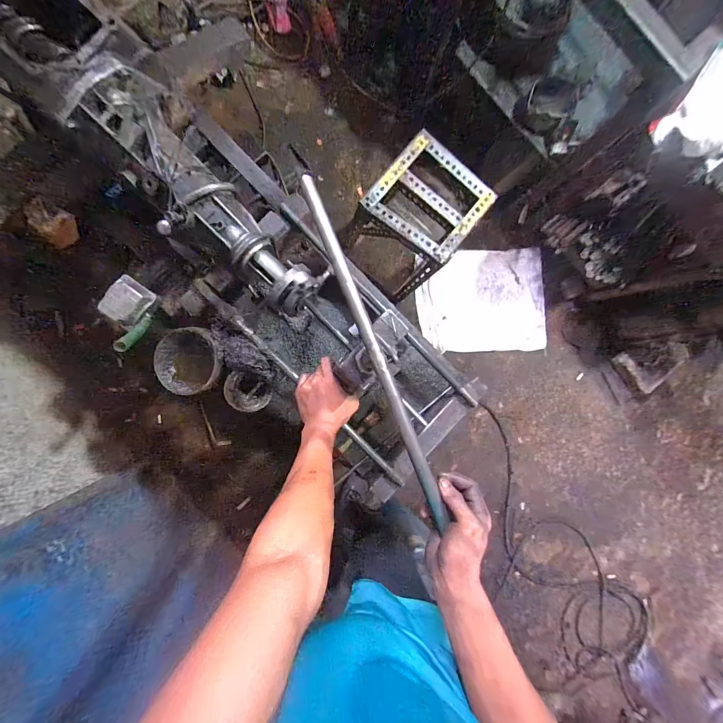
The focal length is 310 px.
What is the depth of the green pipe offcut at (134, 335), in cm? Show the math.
Edge pixels: (114, 351), (152, 317)
Real size: about 9.0 cm
Size in pixels = sqrt((152 - 114)^2 + (351 - 317)^2) = 51 px
Depth = focal length * real size / size in pixels = 310 * 9.0 / 51 = 54.7 cm
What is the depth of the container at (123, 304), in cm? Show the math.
Edge pixels: (140, 284), (113, 322)
Real size: about 9.0 cm
Size in pixels = sqrt((140 - 113)^2 + (322 - 284)^2) = 47 px
Depth = focal length * real size / size in pixels = 310 * 9.0 / 47 = 59.4 cm
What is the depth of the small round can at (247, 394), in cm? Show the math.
Edge pixels: (223, 393), (272, 393)
Real size: about 9.7 cm
Size in pixels = 272 - 223 = 49 px
Depth = focal length * real size / size in pixels = 310 * 9.7 / 49 = 61.4 cm
